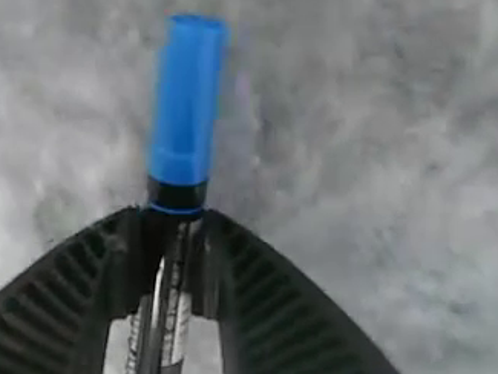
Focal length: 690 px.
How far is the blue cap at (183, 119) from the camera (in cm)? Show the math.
Real span ≈ 2.9 cm
Edges: (175, 184), (198, 15)
Apparent span = √((198 − 175)² + (184 − 15)²) = 171 px
Distance from the camera = focal length × real span ÷ apparent span = 690 × 2.9 ÷ 171 = 11.7 cm
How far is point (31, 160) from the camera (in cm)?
13.4
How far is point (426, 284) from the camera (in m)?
0.136
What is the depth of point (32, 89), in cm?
12.9
